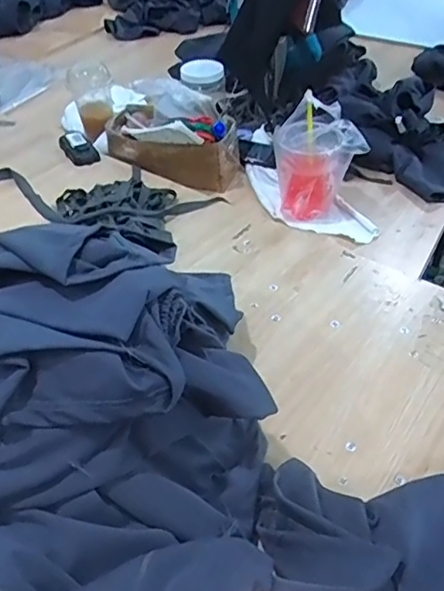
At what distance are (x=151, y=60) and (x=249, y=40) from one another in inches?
32.43

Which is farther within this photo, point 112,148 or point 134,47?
point 134,47

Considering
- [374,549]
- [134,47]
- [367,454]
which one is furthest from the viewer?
[134,47]

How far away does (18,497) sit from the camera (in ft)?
1.505

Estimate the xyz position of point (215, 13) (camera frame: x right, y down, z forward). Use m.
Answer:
(-0.018, -0.822, 1.631)

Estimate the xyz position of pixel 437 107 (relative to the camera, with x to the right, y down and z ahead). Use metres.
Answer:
(0.506, -0.441, 1.282)

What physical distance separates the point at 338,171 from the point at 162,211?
0.297 m

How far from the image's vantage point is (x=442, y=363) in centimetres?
66.0

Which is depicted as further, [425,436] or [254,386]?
[425,436]

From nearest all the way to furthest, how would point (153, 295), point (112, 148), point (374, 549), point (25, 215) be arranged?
point (374, 549) < point (153, 295) < point (25, 215) < point (112, 148)

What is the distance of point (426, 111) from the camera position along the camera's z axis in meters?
1.089

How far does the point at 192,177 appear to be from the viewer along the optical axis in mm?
1020

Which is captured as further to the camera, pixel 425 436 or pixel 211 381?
pixel 425 436

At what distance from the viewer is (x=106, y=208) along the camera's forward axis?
2.784 ft

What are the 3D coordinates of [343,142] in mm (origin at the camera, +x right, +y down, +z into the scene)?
(201, -253, 909)

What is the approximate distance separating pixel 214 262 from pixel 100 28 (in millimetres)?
1079

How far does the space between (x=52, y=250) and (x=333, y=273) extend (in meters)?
0.404

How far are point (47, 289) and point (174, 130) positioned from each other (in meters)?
0.493

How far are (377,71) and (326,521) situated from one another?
116.0cm

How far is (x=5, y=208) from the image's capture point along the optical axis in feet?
3.065

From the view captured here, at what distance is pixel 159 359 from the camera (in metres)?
0.477

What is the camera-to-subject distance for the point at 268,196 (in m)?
1.005

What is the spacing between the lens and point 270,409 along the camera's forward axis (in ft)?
1.692
